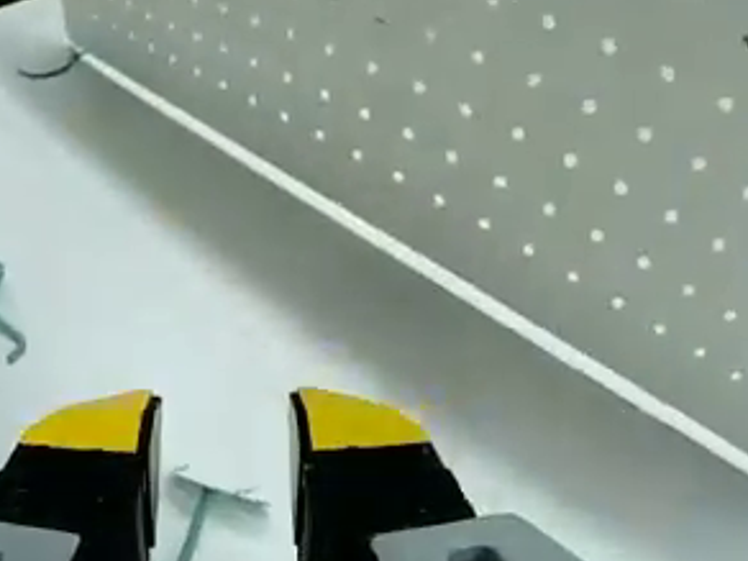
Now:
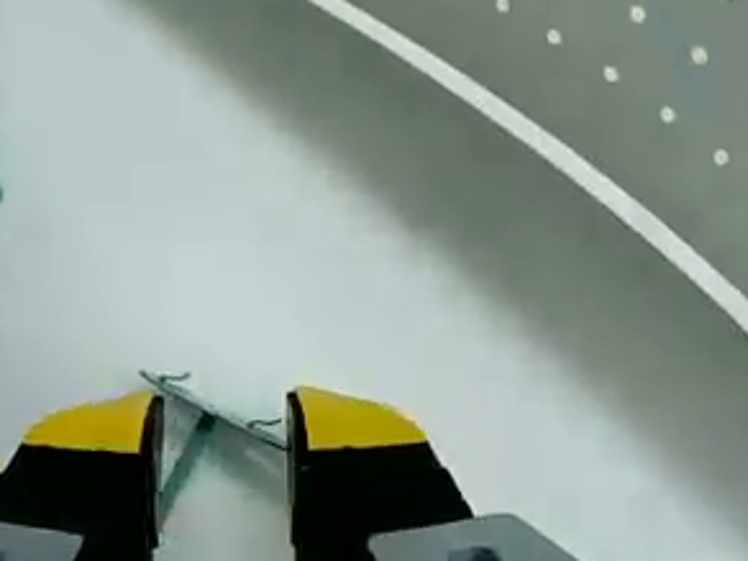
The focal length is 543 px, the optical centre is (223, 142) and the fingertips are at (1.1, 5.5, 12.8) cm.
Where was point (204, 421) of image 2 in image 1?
[204, 497]
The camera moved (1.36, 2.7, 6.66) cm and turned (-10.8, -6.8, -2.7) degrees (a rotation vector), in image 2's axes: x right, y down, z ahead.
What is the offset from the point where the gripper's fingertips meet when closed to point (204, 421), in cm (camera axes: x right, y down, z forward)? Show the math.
In image 1: (204, 497)
Lens distortion: too large to triangulate
Depth by eye ≈ 13.0 cm
Right of the camera ≈ -0.5 cm
Down from the camera ≈ 7.4 cm
Offset = (right, down, depth) - fingertips = (-0.5, 7.4, 13.0) - (1.1, 5.5, 12.8) = (-1.6, 1.9, 0.2) cm
Between the fingers? no
